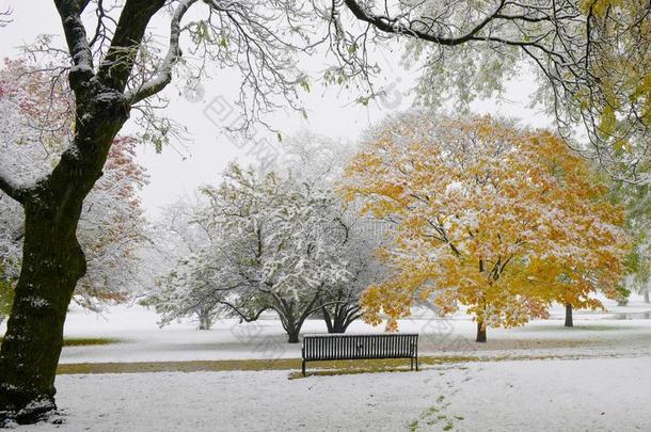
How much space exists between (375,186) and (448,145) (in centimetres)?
500

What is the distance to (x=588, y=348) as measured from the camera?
50.6ft

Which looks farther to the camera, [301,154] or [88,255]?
[301,154]

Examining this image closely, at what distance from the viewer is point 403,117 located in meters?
22.7

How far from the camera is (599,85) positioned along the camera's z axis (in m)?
5.47

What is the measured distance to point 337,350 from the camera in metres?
10.6

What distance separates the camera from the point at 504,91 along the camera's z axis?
10.0 metres

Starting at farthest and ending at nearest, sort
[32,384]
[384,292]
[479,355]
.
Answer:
[384,292] → [479,355] → [32,384]

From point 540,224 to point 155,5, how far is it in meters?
11.5

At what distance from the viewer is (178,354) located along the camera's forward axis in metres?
15.6

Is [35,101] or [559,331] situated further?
[559,331]

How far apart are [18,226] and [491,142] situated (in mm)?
15509

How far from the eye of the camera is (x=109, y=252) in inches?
707

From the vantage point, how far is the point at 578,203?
15.0 m

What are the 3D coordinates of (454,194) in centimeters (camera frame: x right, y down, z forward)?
(384, -64, 1499)

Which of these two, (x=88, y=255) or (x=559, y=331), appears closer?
(x=88, y=255)

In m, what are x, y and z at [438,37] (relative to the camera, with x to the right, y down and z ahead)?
(1.46, -2.32, 6.52)

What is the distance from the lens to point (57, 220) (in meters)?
6.16

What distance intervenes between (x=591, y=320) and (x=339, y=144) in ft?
68.9

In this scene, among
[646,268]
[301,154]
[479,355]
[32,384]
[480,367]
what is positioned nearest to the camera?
[32,384]

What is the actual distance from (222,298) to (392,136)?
9001 mm

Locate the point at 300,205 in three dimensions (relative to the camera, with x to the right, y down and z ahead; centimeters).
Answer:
(-90, -38, 1803)

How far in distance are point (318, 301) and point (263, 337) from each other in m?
4.00
